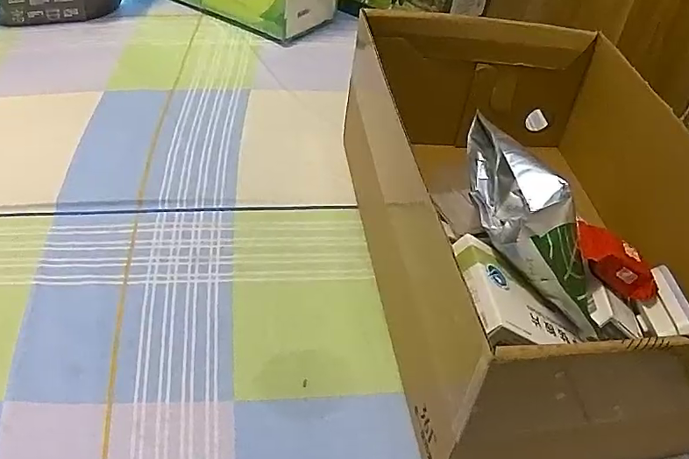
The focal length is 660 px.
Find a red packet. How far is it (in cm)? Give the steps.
Position in the image: (614, 259)
Edge pixels: (578, 228), (654, 297)
Apparent size = √((654 - 578)² + (297 - 228)²) = 103 px
Physical size ≈ 6.6 cm
Distance from the camera = focal length × physical size / apparent size = 660 × 6.6 / 103 = 42.3 cm
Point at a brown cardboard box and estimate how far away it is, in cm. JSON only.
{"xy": [507, 418], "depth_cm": 29.5}
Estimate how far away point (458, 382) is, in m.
0.294
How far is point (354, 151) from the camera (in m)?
0.500
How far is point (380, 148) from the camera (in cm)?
40.3
